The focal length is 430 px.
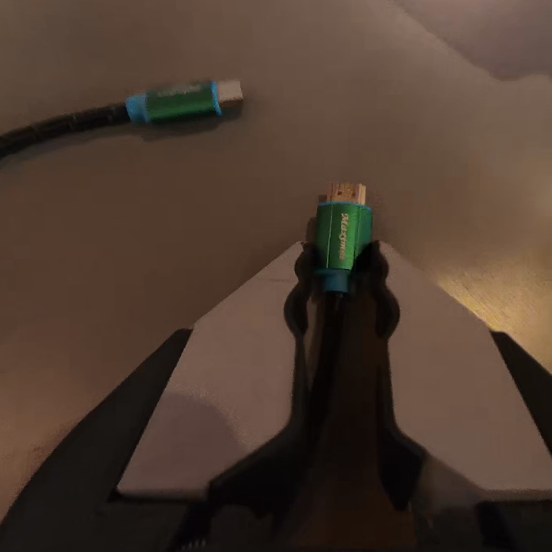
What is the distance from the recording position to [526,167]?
0.517 ft

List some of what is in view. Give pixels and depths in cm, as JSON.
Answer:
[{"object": "green HDMI plug", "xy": [342, 230], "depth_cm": 14.6}]

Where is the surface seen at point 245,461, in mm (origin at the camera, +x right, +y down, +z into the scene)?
(-4, 29, 67)

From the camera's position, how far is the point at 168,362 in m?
0.09

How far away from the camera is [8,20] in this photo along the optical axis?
0.20 metres

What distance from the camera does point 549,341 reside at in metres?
0.14

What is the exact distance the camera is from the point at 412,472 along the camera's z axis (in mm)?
67

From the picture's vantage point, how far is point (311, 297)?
154 mm

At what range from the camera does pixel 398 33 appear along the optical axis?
180 mm

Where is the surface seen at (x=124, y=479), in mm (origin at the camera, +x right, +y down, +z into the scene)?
(-22, 31, 68)

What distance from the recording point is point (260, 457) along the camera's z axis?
0.07 meters
